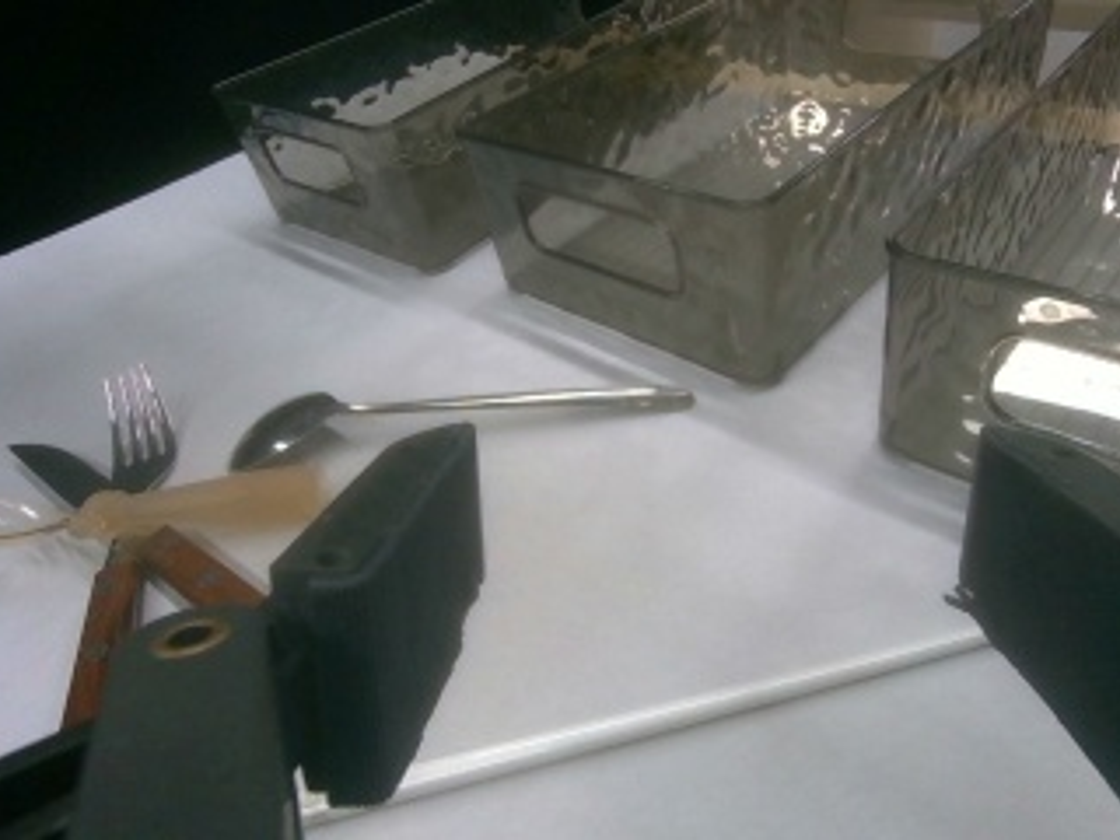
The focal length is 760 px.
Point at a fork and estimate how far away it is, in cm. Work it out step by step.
Location: (141, 428)
Endpoints: (115, 431), (170, 425)
Apparent size = √((170 - 115)² + (431 - 425)²) = 55 px
True size ≈ 2.3 cm
Depth = focal length · true size / apparent size = 760 · 2.3 / 55 = 31.8 cm
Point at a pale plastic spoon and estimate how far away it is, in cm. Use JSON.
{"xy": [271, 498], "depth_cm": 25.6}
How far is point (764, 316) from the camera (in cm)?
26.5
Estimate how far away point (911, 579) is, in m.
0.219
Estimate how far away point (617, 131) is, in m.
0.381
